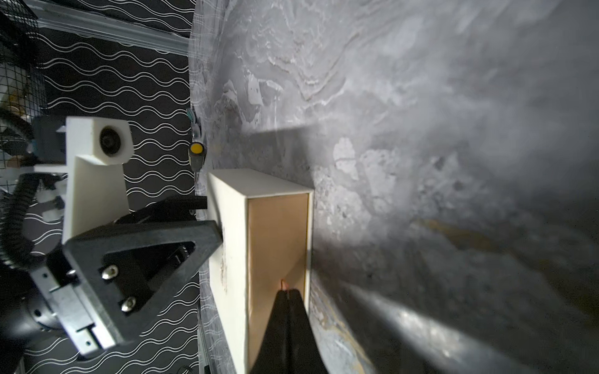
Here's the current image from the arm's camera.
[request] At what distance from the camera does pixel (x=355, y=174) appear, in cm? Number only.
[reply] 7.9
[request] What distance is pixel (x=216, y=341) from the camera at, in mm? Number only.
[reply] 381
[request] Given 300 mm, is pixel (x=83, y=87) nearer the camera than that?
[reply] No
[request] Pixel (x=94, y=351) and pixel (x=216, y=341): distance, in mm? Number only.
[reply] 298
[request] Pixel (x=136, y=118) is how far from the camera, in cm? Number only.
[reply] 55.9
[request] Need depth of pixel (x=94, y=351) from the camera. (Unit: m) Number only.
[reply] 0.135
